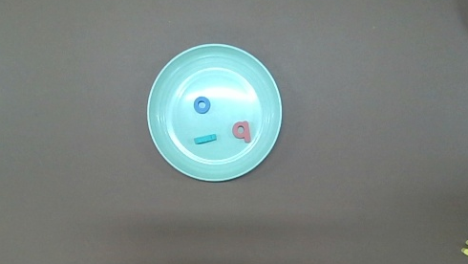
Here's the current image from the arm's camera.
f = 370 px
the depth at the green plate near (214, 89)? In camera coordinates, the green plate near (214, 89) has a depth of 0.556 m.
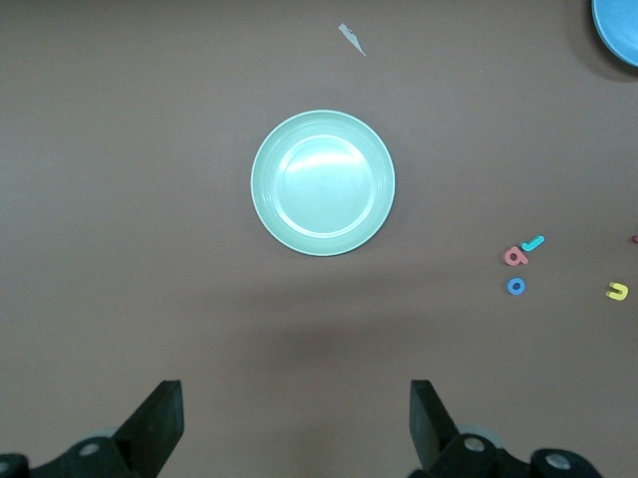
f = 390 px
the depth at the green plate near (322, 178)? In camera coordinates, the green plate near (322, 178) has a depth of 0.546 m.
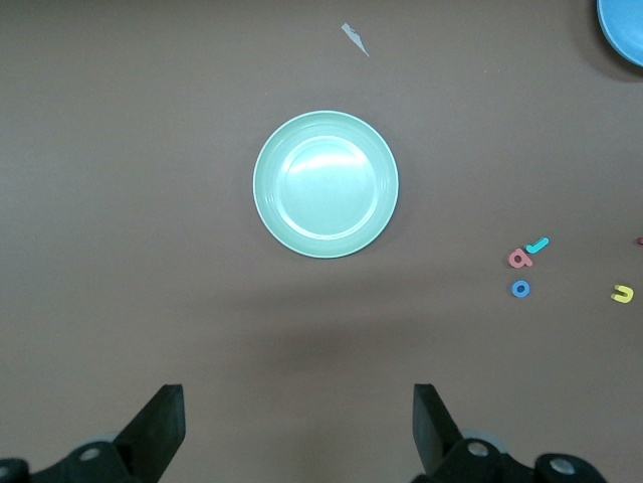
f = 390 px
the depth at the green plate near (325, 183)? In camera coordinates, the green plate near (325, 183) has a depth of 0.546 m.
